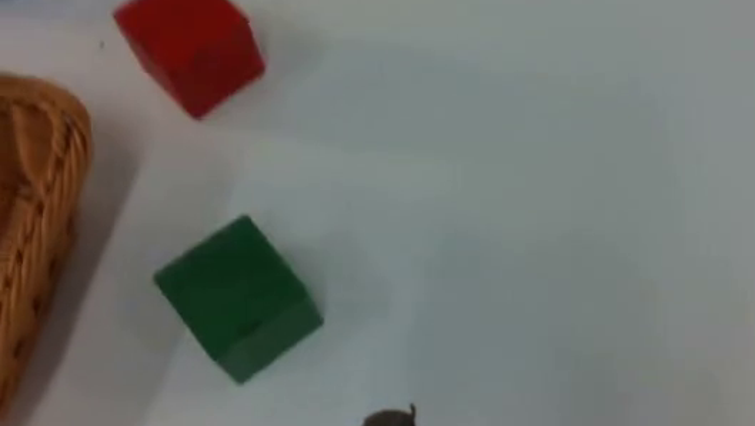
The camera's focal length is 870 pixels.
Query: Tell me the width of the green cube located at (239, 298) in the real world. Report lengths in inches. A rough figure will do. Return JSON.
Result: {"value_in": 2}
